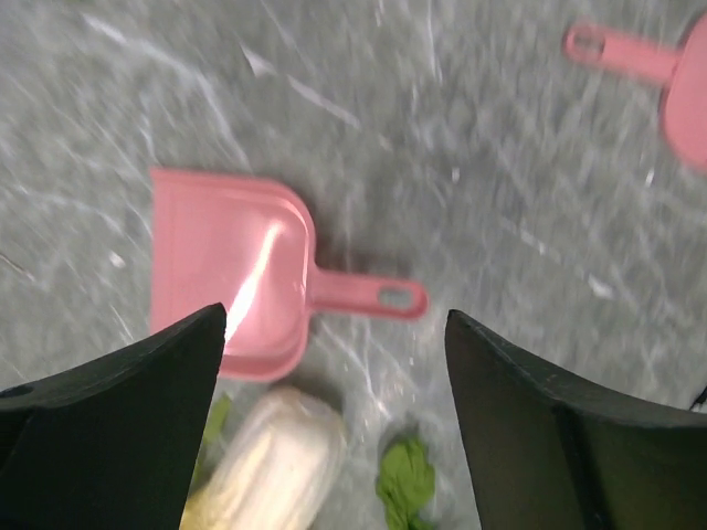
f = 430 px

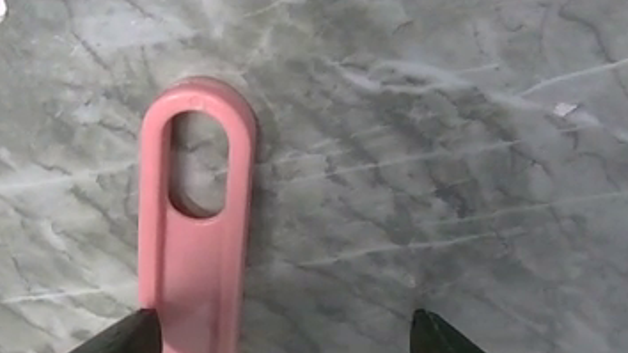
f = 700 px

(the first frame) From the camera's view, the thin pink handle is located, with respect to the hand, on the right.
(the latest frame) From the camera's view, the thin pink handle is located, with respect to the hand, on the left.
